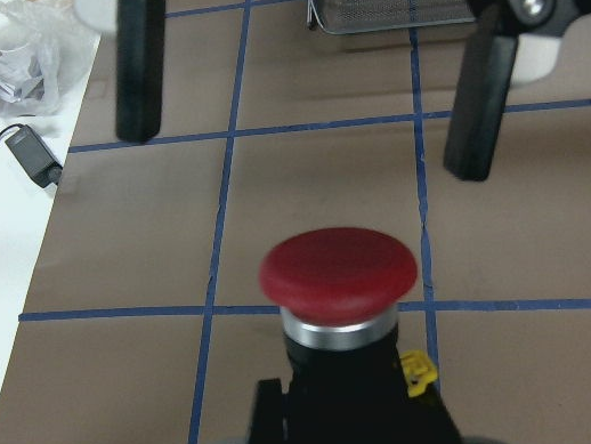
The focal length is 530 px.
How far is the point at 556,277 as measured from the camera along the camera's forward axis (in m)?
0.53

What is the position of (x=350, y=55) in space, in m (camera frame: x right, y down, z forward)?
(0.074, -0.224, 0.712)

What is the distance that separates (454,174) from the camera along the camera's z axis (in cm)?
16.7

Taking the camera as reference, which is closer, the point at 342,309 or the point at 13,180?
the point at 342,309

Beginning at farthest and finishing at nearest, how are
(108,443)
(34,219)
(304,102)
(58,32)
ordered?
(58,32) > (34,219) > (304,102) > (108,443)

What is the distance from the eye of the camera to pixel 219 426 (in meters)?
0.53

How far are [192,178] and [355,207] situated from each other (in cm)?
21.7

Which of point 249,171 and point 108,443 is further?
point 249,171

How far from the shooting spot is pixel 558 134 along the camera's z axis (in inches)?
23.43

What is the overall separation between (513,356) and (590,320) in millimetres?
81

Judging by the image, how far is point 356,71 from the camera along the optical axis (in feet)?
2.29

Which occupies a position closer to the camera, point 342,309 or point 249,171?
point 342,309

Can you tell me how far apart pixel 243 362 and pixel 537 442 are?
28.9 cm

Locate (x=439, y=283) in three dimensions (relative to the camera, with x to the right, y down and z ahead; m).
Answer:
(0.150, 0.064, 0.548)

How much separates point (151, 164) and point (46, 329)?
9.42 inches

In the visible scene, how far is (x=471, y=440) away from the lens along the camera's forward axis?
4.76 inches

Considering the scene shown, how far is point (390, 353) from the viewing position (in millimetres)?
135

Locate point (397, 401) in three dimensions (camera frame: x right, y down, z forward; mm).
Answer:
(26, 45, 133)

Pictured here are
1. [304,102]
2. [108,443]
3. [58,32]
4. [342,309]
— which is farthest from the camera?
[58,32]

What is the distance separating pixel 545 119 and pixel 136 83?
573 millimetres

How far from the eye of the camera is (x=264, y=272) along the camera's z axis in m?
0.13

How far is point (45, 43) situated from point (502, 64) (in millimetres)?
897

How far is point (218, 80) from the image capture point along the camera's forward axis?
74.5 cm
